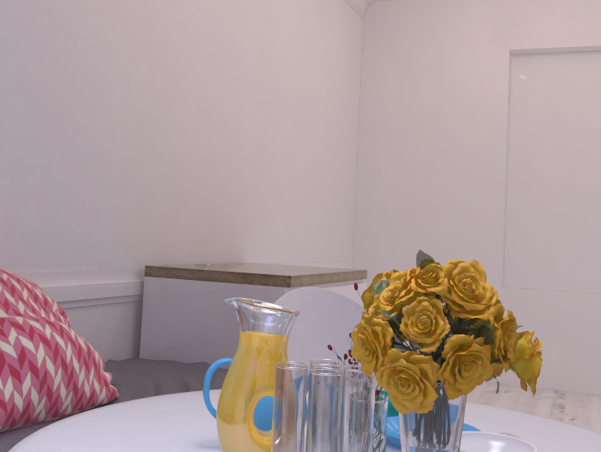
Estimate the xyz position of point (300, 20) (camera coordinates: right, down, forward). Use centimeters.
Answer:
(0, -131, 461)

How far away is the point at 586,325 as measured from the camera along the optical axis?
518 cm

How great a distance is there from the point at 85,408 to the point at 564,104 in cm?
450

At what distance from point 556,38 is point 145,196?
3.60 metres

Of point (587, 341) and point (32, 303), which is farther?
point (587, 341)

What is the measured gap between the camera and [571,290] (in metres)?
5.36

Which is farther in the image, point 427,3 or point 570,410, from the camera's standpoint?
point 427,3

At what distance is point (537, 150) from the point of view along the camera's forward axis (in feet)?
18.0

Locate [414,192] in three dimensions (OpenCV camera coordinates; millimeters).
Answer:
(889, -263, 5667)

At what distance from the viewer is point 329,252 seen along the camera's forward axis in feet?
17.4

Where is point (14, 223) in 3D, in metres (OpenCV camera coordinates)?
(-0.94, -0.01, 2.38)

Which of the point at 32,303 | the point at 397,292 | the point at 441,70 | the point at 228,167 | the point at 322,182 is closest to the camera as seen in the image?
the point at 397,292

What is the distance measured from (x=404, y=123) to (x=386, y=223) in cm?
80

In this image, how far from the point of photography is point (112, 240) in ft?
9.44

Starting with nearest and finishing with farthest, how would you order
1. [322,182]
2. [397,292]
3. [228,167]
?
1. [397,292]
2. [228,167]
3. [322,182]

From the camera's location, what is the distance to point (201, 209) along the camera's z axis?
3533 millimetres

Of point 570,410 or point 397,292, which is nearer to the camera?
point 397,292

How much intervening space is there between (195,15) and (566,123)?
3.20m

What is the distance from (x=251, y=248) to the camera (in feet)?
13.4

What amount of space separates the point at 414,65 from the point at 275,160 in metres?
1.93

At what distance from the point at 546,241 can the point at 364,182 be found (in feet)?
4.75

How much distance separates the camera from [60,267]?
8.54ft

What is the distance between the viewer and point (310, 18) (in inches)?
188
